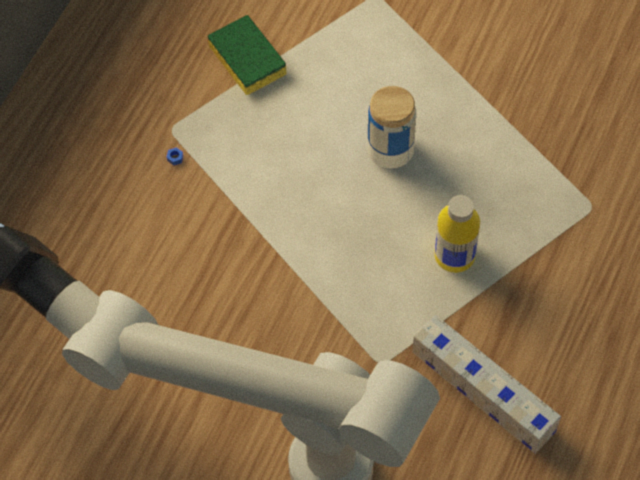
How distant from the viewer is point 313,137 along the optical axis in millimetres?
2059

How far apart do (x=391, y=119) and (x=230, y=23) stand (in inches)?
12.27

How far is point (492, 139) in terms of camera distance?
205.4 cm

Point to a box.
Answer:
[485, 384]

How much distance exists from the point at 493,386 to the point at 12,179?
0.681 m

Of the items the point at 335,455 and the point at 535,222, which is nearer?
the point at 335,455

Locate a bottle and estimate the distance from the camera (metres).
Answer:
[457, 235], 1.882 metres

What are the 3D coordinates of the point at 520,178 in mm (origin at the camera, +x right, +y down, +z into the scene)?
(258, -79, 2024)

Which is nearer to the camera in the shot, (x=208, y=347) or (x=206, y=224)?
(x=208, y=347)

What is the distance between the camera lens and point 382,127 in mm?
1955

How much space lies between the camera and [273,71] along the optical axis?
6.833ft

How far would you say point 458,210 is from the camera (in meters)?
1.863

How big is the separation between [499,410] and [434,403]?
0.244m

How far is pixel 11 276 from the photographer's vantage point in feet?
5.597

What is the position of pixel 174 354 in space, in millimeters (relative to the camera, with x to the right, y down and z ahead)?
(-154, 121, 1665)

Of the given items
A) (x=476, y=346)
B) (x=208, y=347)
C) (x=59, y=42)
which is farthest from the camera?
(x=59, y=42)

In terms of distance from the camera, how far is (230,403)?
73.90 inches

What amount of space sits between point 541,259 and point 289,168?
34.5cm

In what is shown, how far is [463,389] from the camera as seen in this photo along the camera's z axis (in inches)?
73.48
